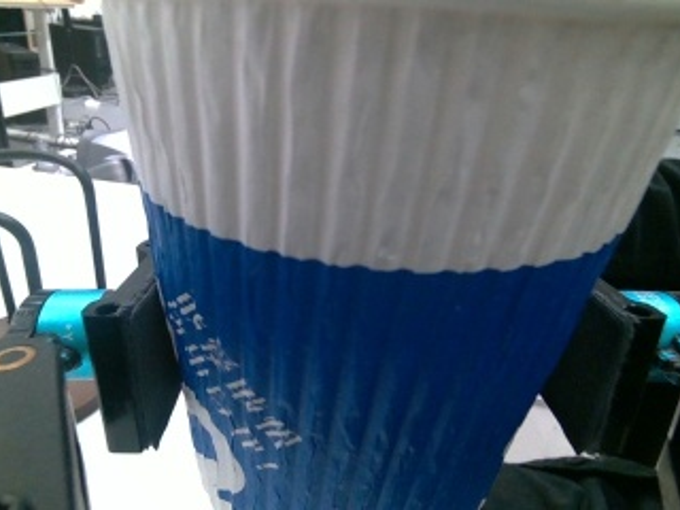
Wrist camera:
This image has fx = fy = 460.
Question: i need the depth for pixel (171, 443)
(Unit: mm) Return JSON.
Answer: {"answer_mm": 251}

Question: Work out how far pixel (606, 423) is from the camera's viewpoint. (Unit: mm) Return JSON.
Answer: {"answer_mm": 80}

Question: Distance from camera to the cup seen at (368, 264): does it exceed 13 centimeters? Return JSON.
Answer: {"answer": false}

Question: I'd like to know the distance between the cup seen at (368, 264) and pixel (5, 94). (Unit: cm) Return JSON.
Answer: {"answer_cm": 253.6}

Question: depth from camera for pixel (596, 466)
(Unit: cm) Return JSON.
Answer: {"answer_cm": 38.8}

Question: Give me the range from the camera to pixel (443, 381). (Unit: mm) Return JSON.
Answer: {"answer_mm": 63}

